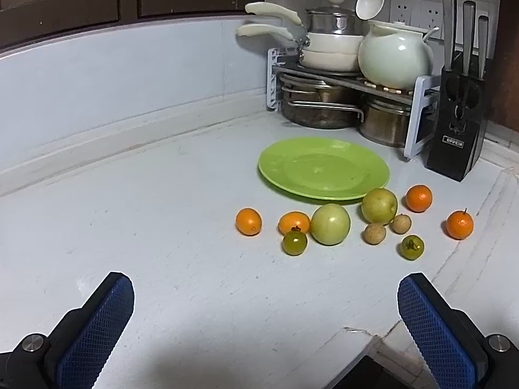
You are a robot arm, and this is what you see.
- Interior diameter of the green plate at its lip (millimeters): 195 millimetres
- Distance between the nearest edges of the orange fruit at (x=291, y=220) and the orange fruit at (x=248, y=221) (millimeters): 22 millimetres
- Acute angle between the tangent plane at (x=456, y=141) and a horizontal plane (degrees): 80 degrees
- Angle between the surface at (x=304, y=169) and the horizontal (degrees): 2 degrees
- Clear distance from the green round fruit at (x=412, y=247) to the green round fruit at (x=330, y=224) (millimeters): 67 millimetres
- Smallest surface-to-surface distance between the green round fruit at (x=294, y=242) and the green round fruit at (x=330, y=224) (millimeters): 14 millimetres
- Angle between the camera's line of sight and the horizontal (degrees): 32 degrees
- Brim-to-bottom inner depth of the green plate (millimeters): 15 millimetres
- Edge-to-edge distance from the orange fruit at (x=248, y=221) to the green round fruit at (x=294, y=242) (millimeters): 39 millimetres
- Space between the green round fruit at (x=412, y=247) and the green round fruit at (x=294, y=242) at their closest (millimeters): 114 millimetres
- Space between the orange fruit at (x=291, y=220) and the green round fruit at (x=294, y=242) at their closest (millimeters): 12 millimetres
